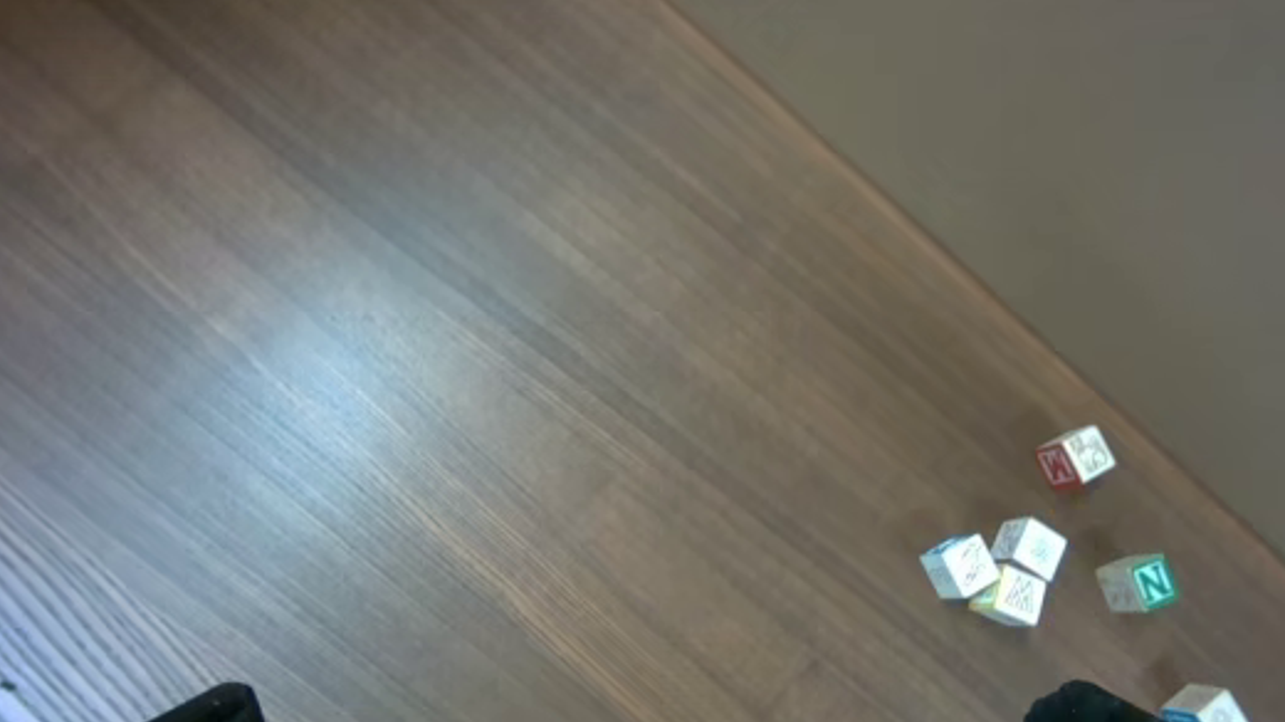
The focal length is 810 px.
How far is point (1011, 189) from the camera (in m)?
0.513
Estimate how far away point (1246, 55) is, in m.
0.384
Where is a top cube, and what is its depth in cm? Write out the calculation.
Pixel: (1073, 456)
Edge pixels: (1046, 474), (1105, 444)
Span in the image = sqrt((1105 - 1046)^2 + (474 - 444)^2) = 66 px
Real span ≈ 4.2 cm
Depth = focal length * real span / span in the image = 810 * 4.2 / 66 = 51.5 cm
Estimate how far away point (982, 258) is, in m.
0.565
